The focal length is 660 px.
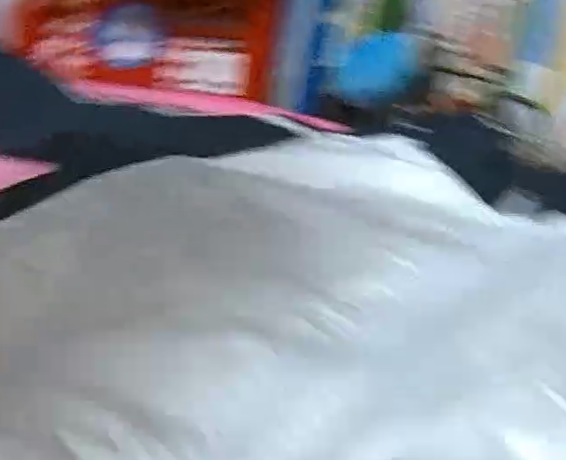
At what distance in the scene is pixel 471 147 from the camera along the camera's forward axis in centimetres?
44.4

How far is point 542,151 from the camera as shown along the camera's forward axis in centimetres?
56.5

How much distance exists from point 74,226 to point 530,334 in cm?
22.4

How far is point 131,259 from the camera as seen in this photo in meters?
0.298

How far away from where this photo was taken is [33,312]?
0.809 ft

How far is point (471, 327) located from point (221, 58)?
1.522ft

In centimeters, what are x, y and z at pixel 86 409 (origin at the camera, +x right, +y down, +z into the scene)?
(-6.3, 5.2, 19.7)

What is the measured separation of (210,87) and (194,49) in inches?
1.76

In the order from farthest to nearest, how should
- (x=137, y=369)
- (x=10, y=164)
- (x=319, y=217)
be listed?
(x=10, y=164), (x=319, y=217), (x=137, y=369)

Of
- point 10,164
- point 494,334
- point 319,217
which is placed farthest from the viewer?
point 10,164

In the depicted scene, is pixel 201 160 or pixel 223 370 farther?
pixel 201 160

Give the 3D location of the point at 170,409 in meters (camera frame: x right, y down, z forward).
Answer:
(-0.036, 0.054, 0.202)

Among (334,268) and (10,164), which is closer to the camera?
(334,268)

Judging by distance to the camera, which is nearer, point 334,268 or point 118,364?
point 118,364

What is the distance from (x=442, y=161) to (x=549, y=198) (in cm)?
8.1

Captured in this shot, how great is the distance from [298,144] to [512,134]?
8.51 inches

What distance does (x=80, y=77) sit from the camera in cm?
74.4

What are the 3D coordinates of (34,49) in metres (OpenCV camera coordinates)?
(-0.310, -0.236, 0.767)

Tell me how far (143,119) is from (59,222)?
0.203 metres

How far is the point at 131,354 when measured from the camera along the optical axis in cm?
22.8

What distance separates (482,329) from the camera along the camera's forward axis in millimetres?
273

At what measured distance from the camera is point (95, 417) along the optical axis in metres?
0.194

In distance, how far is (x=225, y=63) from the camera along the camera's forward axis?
0.658 meters
